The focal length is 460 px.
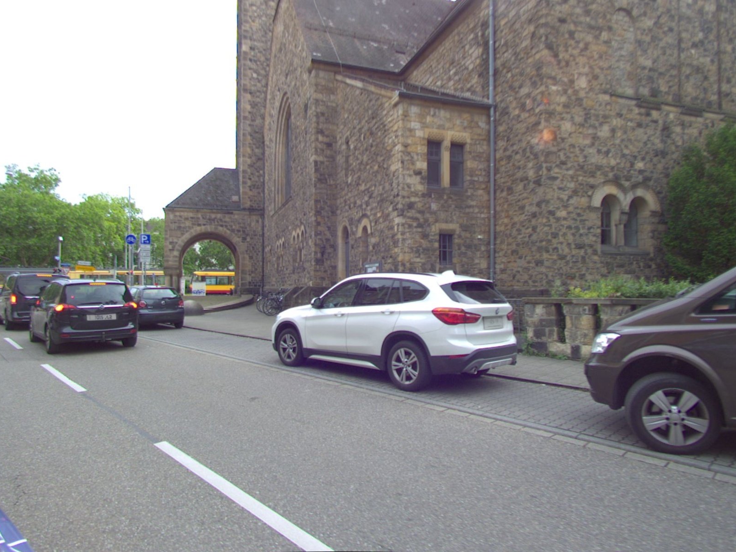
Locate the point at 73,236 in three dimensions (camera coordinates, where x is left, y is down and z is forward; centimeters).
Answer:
(4864, -632, 7337)

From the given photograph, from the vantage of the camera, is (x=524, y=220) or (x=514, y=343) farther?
(x=524, y=220)

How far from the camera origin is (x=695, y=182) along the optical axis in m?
12.5

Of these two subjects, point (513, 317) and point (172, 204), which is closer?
point (513, 317)

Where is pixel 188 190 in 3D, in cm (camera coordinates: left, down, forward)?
(1359, -631, 3405)

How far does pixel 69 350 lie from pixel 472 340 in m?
8.92

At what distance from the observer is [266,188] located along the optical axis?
3349cm

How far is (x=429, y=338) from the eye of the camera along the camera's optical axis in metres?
5.86

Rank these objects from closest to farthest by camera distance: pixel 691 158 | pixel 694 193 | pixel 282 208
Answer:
pixel 694 193 < pixel 691 158 < pixel 282 208

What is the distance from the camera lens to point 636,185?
1356 cm

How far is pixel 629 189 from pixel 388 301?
33.9ft

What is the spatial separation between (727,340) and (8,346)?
14121 mm

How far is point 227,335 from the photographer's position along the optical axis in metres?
13.5

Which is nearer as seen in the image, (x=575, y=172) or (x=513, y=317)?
(x=513, y=317)

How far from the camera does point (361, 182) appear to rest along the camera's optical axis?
1688cm

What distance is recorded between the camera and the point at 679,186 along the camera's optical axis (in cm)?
1295

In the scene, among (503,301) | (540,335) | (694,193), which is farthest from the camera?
(694,193)

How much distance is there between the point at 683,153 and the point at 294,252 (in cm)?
1658

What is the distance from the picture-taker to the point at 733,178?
39.2 feet

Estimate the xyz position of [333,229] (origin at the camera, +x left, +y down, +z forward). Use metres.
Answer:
(1.49, -1.95, 19.72)

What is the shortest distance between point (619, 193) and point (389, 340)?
10361 mm

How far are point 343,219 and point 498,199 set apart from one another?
6720 millimetres

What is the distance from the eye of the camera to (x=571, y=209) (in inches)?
504
